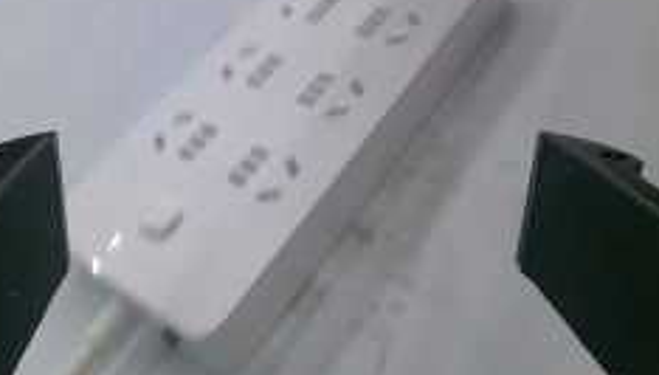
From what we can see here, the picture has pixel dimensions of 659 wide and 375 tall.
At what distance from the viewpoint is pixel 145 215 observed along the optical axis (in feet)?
0.680

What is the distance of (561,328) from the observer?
197mm

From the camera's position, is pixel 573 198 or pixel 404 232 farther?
pixel 404 232

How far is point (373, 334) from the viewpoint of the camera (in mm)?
204

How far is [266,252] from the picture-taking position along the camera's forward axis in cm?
19.3

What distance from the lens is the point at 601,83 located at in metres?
0.255

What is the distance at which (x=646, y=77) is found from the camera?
0.833 feet

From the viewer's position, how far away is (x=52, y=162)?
9.8 cm

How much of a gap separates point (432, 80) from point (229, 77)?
80 mm

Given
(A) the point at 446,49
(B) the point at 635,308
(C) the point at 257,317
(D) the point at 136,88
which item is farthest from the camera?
(D) the point at 136,88

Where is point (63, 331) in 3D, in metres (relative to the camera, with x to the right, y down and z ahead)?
(-0.099, 0.054, 0.219)

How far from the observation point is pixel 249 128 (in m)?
0.227

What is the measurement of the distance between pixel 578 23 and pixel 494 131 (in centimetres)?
7.1

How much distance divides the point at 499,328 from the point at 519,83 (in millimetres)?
109

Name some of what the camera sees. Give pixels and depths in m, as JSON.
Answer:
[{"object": "strip", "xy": [305, 88], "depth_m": 0.236}]

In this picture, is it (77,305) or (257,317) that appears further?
(77,305)

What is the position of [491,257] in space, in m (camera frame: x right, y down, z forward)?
(0.053, 0.023, 0.215)

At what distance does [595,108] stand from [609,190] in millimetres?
168
